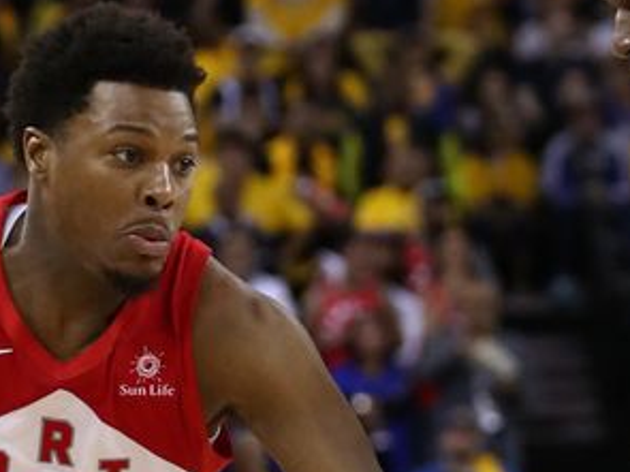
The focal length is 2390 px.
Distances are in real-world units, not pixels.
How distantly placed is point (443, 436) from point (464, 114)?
3.26m

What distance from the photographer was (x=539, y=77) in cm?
1564

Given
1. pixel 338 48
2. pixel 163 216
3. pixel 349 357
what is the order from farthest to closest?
pixel 338 48, pixel 349 357, pixel 163 216

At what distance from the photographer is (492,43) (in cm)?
1599

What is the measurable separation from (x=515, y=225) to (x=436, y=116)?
862 mm

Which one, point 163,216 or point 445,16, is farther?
point 445,16

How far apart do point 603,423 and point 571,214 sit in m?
1.31

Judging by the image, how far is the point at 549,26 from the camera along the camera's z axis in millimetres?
15918

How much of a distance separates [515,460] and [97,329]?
343 inches

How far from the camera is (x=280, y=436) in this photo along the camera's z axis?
4.89m

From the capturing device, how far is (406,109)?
48.8 feet

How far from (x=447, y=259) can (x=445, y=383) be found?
2.86 feet

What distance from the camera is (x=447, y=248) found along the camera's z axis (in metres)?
13.6

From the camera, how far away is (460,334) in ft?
43.1

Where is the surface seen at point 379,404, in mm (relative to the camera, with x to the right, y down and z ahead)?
(344, 905, 12842)

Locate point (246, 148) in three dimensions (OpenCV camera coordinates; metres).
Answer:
(-0.40, -0.51, 14.00)

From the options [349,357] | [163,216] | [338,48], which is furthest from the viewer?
[338,48]

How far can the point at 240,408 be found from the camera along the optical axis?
4973mm

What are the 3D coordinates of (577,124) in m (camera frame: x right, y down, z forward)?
(1.64, -0.69, 15.10)

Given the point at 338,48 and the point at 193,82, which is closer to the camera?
the point at 193,82

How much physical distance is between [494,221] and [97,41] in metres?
9.94

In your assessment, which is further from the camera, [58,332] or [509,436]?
[509,436]

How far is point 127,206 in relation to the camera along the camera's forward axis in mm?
4801
